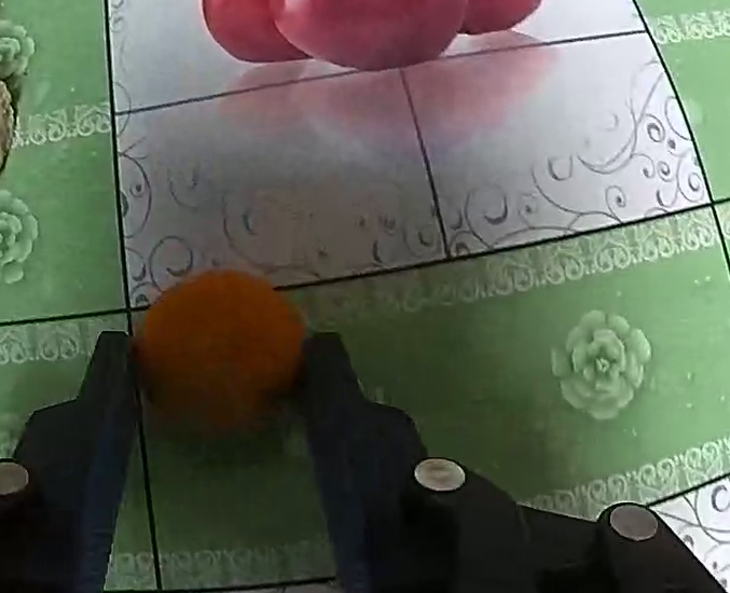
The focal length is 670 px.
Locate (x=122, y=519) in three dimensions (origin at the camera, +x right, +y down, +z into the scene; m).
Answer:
(-0.047, 0.047, 0.125)

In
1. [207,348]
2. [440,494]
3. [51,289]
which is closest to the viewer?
[440,494]

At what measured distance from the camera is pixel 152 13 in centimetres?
14.5

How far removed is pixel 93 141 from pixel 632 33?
0.136 metres

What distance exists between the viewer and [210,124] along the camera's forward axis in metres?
0.141

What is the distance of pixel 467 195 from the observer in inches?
5.53

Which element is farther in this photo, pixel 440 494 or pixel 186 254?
pixel 186 254

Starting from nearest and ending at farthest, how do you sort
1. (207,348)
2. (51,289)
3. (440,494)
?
(440,494), (207,348), (51,289)

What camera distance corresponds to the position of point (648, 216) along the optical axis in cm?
14.2

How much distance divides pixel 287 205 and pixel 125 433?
62 mm

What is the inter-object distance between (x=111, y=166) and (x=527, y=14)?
10.6 centimetres

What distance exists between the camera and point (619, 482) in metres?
0.131

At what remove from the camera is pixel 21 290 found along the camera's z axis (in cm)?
13.2

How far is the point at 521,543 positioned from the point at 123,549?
8.6 cm

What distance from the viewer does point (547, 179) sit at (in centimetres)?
14.2

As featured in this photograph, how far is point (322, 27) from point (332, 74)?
1.3cm

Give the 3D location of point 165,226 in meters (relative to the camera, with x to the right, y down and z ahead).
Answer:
(-0.042, -0.014, 0.136)

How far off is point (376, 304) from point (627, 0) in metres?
0.102

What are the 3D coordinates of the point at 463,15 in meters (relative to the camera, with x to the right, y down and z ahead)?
(0.026, -0.066, 0.149)

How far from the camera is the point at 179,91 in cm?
14.2

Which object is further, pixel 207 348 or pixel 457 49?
pixel 457 49

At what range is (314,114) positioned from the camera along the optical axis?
0.142 m
